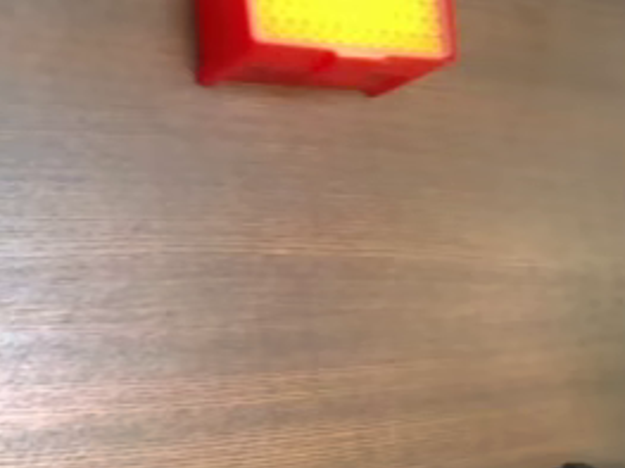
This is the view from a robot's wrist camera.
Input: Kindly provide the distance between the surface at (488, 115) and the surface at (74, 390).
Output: Around 32 cm.
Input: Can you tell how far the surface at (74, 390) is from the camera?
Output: Around 34 cm.
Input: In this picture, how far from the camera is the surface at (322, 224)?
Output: Around 43 cm.
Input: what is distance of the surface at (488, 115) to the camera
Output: Around 52 cm.
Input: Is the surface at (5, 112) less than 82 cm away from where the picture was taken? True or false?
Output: True.
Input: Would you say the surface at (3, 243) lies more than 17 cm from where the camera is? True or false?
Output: True.
